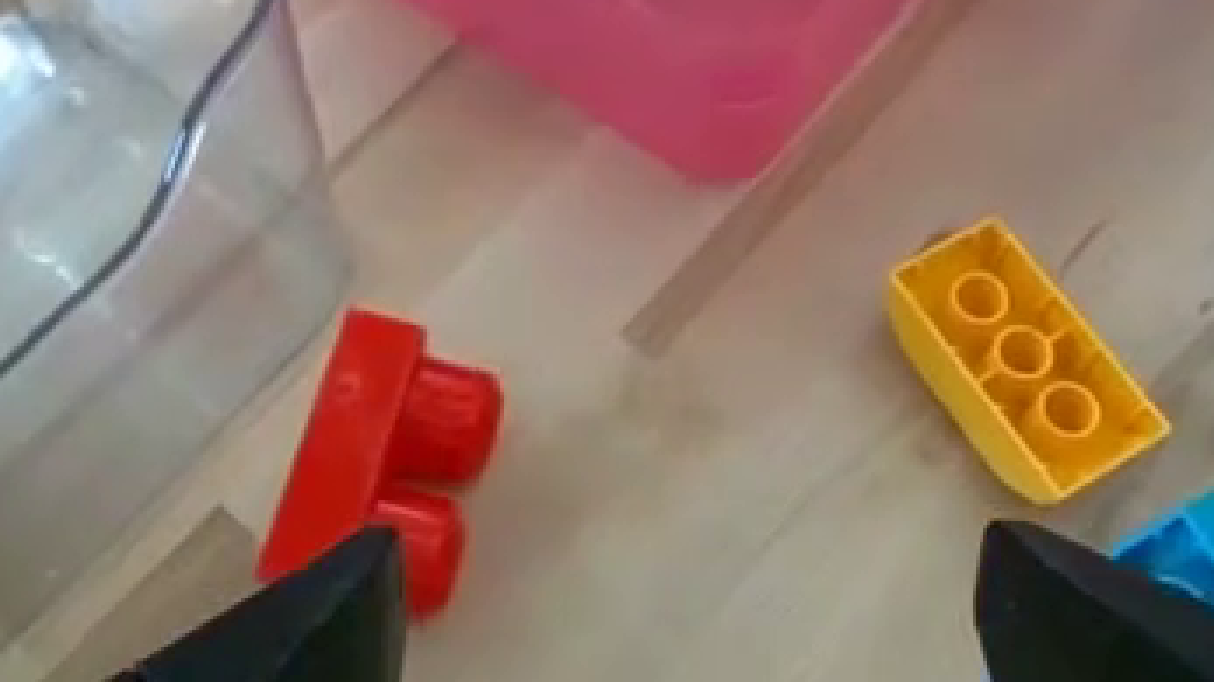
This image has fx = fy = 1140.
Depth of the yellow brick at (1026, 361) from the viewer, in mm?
About 262 mm

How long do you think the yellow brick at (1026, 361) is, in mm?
About 65 mm

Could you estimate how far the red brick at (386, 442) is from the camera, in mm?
About 244 mm

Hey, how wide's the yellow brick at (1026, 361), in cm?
About 3.8 cm

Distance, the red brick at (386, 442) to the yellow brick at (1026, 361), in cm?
About 14.7 cm

